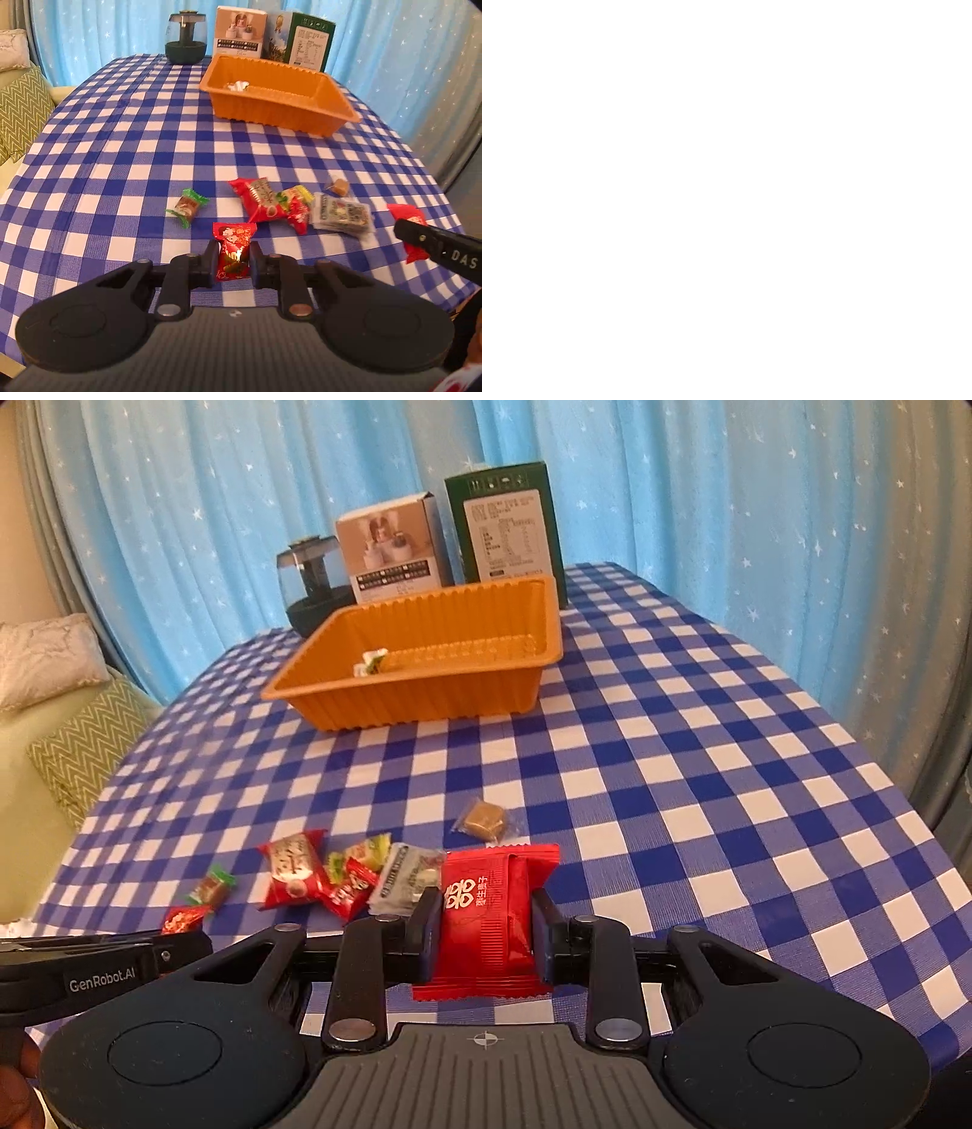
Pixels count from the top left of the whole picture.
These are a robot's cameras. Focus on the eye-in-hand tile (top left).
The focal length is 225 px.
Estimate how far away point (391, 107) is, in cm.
79.1
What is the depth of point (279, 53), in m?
0.50
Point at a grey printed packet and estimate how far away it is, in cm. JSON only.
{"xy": [342, 215], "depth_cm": 23.5}
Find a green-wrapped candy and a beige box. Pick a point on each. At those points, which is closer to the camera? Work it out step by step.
Green-wrapped candy: pixel (186, 206), depth ≈ 22.9 cm
Beige box: pixel (241, 33), depth ≈ 49.7 cm
Comparison: 22.9 < 49.7
Closer to the camera: green-wrapped candy
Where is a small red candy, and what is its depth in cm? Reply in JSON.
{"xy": [233, 250], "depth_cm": 14.0}
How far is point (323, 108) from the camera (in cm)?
44.1
